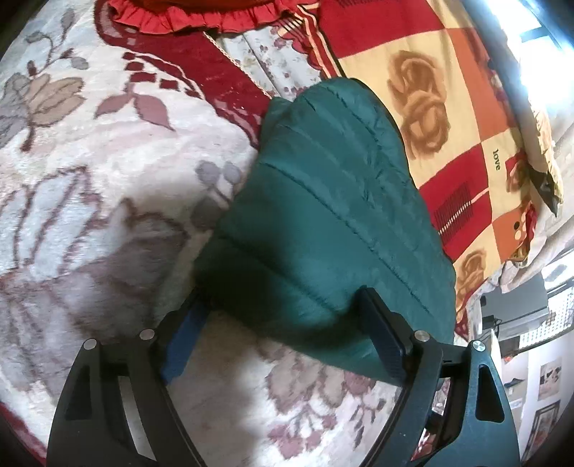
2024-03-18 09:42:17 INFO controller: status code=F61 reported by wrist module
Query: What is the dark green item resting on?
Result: The dark green item is resting on a floral patterned cloth.
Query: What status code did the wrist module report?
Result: F61
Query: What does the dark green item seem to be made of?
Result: Padded, stitched fabric
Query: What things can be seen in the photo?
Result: A dark green padded item, floral fabric, patchwork fabric, red ruffled fabric, black gripper fingers
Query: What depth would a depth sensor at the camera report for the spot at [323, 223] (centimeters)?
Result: The distance between the lens and the spot at [323, 223] is 11.0 centimetres.
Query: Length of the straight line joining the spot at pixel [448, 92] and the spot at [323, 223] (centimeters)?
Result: distance from the spot at pixel [448, 92] to the spot at [323, 223] is roughly 43.8 centimetres
